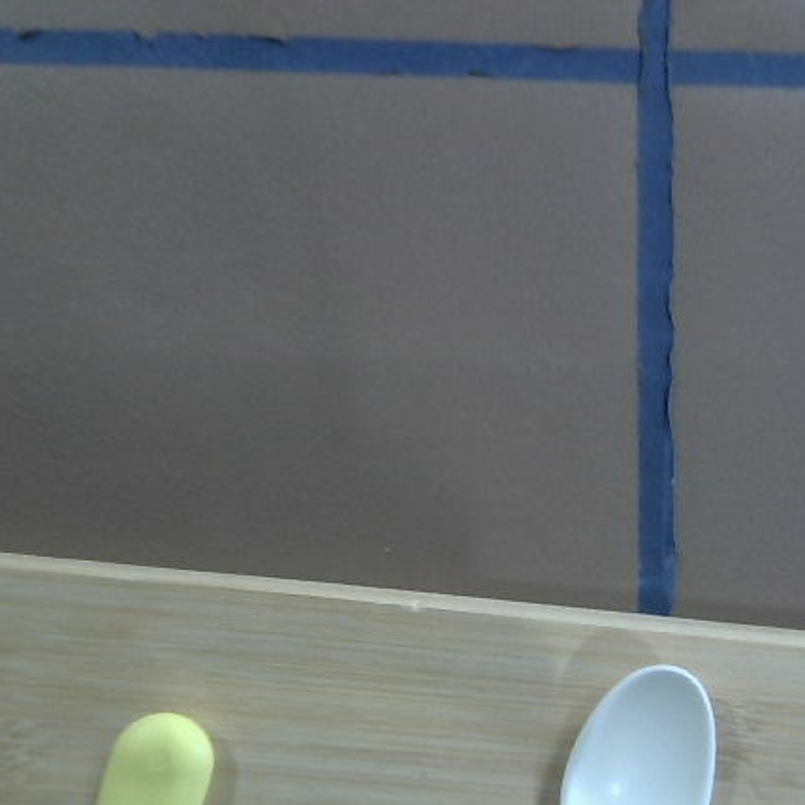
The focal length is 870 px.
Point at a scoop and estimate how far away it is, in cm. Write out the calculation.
Position in the image: (644, 757)
Edges: (565, 779), (712, 788)
Apparent size = sqrt((712 - 565)^2 + (788 - 779)^2) = 147 px
Physical size: about 3.3 cm
Distance = focal length * physical size / apparent size = 870 * 3.3 / 147 = 19.5 cm
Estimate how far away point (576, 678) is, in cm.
20.5
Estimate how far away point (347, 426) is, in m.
0.224
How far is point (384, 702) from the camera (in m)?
0.202
